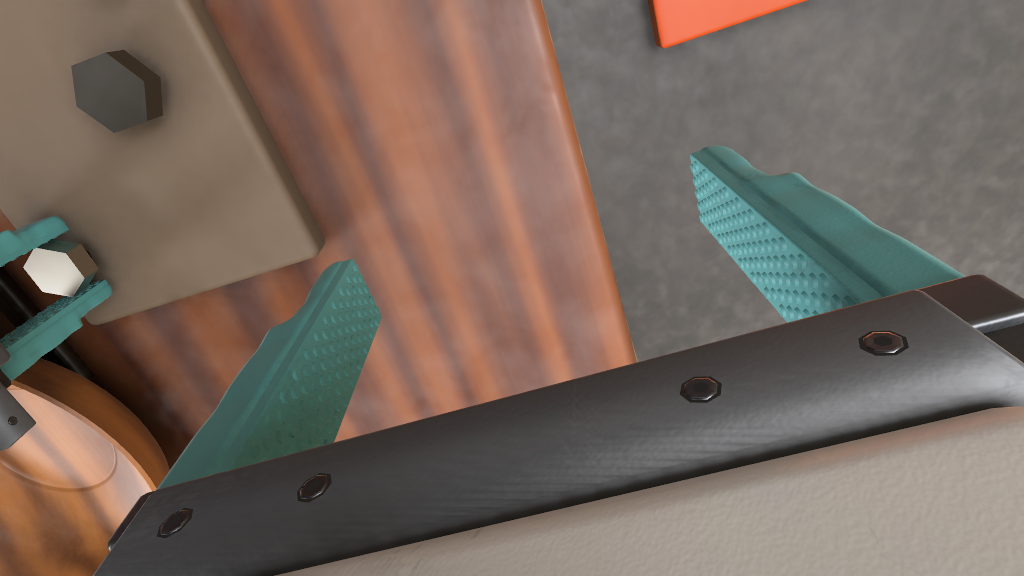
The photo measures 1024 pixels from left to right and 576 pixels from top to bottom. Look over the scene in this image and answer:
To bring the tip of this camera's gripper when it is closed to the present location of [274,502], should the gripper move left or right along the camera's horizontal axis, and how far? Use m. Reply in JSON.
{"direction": "left", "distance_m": 0.035}

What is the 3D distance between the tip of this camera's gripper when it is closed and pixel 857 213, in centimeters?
9.7

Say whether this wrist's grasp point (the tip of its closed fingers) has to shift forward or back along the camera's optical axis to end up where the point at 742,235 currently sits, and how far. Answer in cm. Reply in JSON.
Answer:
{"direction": "back", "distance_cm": 4.5}

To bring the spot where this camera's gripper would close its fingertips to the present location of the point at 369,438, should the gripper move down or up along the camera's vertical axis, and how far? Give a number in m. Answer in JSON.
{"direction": "down", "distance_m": 0.036}

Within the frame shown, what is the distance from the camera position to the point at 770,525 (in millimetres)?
49

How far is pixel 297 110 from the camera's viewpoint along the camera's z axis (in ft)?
1.173

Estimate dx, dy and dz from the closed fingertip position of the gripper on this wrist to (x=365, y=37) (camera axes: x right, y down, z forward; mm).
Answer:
(-92, -134, 153)

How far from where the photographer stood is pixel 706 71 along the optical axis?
41.97 inches

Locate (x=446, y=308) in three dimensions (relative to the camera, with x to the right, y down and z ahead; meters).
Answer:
(-0.049, 0.015, 0.424)

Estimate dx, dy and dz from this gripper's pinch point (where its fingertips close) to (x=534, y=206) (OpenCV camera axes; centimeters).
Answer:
(1.1, -4.0, 20.3)

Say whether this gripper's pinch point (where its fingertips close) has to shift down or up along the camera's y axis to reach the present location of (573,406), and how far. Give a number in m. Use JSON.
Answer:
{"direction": "down", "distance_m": 0.030}

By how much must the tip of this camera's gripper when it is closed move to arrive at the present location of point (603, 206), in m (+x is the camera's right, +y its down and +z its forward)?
(0.187, -0.155, 1.002)

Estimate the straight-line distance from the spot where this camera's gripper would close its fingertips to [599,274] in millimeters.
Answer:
235

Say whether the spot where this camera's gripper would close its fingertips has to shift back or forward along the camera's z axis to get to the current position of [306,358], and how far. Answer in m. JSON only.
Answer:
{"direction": "back", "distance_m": 0.045}

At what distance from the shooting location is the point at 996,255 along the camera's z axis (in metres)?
1.248

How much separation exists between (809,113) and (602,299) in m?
0.920

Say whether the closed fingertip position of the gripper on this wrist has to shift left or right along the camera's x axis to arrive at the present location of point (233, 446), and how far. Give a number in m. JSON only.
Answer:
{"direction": "left", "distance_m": 0.058}

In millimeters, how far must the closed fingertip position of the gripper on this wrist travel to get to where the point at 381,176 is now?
221

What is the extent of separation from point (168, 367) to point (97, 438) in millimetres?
94

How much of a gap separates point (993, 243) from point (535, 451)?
157.0 cm
